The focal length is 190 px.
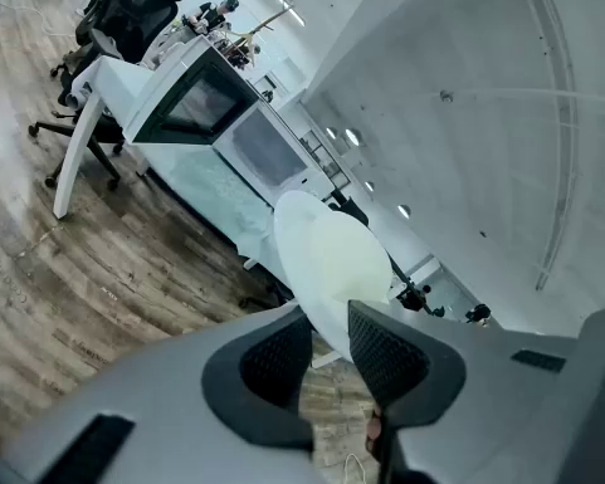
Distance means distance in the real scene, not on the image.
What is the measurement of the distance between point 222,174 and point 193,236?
0.903 m

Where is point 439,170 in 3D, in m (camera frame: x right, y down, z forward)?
(2.855, -1.442, 3.167)

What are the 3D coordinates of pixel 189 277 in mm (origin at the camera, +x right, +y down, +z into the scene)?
(-682, 225, 1089)

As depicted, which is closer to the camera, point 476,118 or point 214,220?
point 214,220

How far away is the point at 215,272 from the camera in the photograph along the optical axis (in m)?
1.289

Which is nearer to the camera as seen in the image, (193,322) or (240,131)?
(240,131)

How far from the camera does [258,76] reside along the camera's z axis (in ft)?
12.412

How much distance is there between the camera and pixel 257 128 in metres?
0.576

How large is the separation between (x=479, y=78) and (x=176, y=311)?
11.603 feet

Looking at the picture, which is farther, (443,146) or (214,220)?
(443,146)

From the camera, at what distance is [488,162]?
197.5 centimetres

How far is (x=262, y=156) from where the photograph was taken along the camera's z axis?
631 millimetres

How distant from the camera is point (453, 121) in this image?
6.665 ft

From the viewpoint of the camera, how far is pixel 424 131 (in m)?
2.736

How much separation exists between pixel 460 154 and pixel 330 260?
3.807 metres

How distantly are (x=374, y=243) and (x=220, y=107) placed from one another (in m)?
0.550

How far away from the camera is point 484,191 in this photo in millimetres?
2436

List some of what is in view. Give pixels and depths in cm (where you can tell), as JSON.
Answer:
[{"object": "plate", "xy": [326, 254], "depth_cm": 13.4}, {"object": "dark-doored microwave", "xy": [200, 103], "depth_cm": 35.1}, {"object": "white table", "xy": [110, 84]}]
